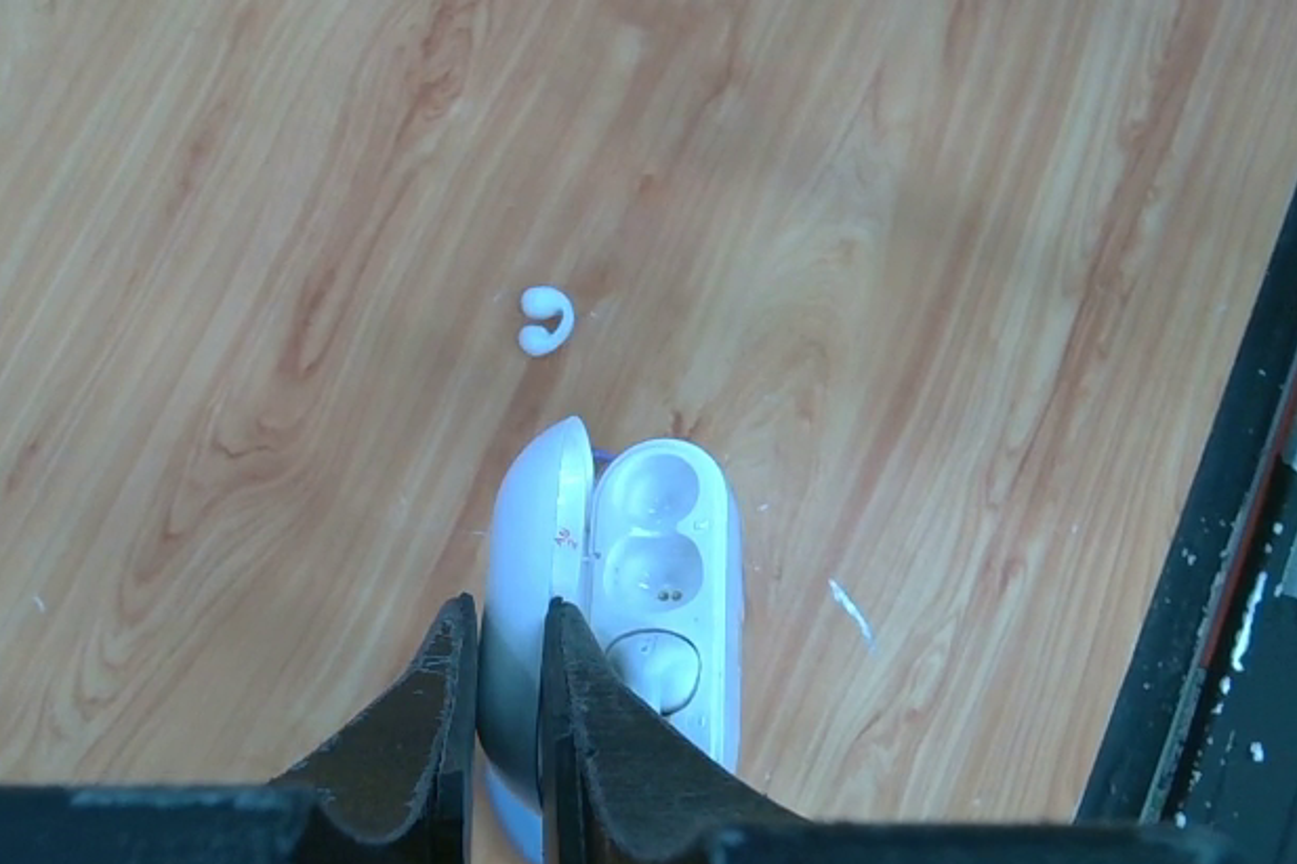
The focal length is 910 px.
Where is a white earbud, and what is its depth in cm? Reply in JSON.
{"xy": [547, 305], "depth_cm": 38.2}
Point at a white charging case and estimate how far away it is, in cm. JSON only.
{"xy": [621, 545], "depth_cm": 15.3}
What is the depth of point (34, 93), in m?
0.391
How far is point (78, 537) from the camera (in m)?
0.364
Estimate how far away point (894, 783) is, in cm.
35.7
